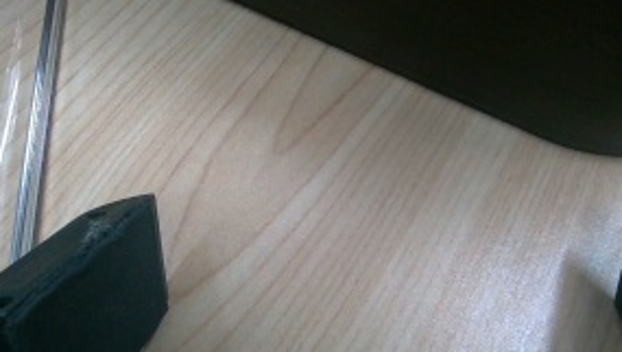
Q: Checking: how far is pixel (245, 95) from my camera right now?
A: 0.120 m.
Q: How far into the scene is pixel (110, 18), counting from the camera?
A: 0.134 m.
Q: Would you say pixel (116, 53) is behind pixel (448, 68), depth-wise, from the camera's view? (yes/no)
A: Yes.
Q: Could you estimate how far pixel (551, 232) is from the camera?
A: 0.098 m.
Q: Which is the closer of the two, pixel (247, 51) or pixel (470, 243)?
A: Pixel (470, 243).
